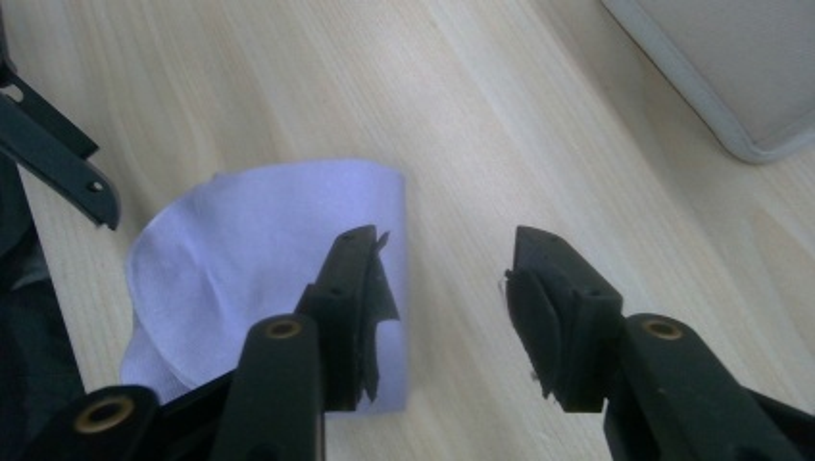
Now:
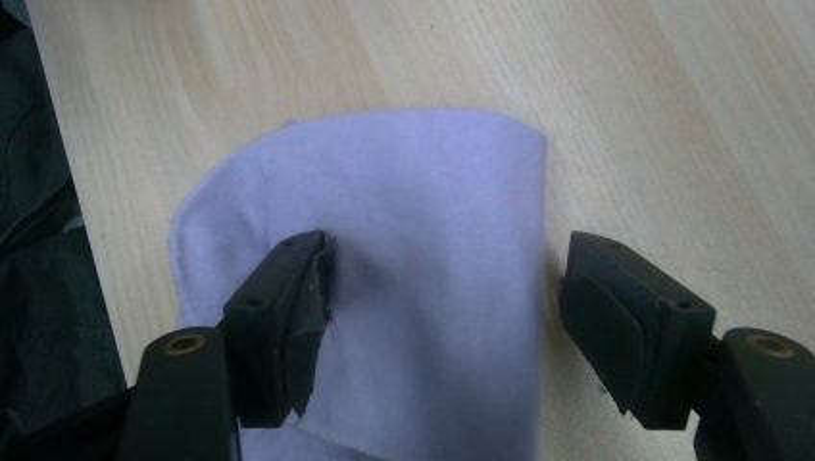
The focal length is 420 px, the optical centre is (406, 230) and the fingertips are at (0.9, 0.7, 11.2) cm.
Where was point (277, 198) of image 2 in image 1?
[209, 231]
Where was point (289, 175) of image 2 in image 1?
[218, 213]
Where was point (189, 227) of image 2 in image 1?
[141, 255]
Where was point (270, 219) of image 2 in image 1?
[205, 248]
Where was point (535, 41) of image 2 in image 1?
[399, 108]
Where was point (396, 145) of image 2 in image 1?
[299, 187]
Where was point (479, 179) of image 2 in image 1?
[352, 206]
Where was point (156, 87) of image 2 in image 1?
[109, 154]
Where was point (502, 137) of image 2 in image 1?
[368, 175]
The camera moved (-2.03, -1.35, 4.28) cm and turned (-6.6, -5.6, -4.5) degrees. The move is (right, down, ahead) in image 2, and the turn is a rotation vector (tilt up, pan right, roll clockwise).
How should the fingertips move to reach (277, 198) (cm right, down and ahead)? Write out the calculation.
Match in image 1: (209, 231)
Lens distortion: small
With the camera's turn undone = (209, 231) rotated by (6.6, 5.6, 4.5) degrees = (258, 170)
Shift in y = 170 − 198 = -28 px
Pixels from centre = 170 − 230 = -60 px
Depth = (focal length × move down − pixels from centre × move ahead) ÷ shift = (420 × (-1.35) − (-60) × 4.28) ÷ (-28) = (-567 − (-256.8)) ÷ (-28) = -310.2 ÷ (-28) = 11.1 cm
Right of the camera = (x − centre x) × depth ÷ focal length = (277 − 406) × 11.1 ÷ 420 = -3.4 cm
Down from the camera = (y − centre y) × depth ÷ focal length = (198 − 230) × 11.1 ÷ 420 = -0.8 cm
From the fingertips = (right, down, depth) − fingertips = (-3.4, -0.8, 11.1) − (0.9, 0.7, 11.2) = (-4.3, -1.5, -0.1) cm
Is that point where the fingertips would close? maybe
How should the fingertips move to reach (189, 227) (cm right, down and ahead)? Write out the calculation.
Match in image 1: (141, 255)
Lens distortion: small
With the camera's turn undone = (141, 255) rotated by (6.6, 5.6, 4.5) degrees = (195, 188)
Shift in y = 188 − 227 = -39 px
Pixels from centre = 188 − 230 = -42 px
Depth = (focal length × move down − pixels from centre × move ahead) ÷ shift = (420 × (-1.35) − (-42) × 4.28) ÷ (-39) = (-567 − (-179.76)) ÷ (-39) = -387.24 ÷ (-39) = 9.9 cm
Right of the camera = (x − centre x) × depth ÷ focal length = (189 − 406) × 9.9 ÷ 420 = -5.1 cm
Down from the camera = (y − centre y) × depth ÷ focal length = (227 − 230) × 9.9 ÷ 420 = -0.1 cm
From the fingertips = (right, down, depth) − fingertips = (-5.1, -0.1, 9.9) − (0.9, 0.7, 11.2) = (-6.0, -0.8, -1.3) cm
Is that point where the fingertips would close? no
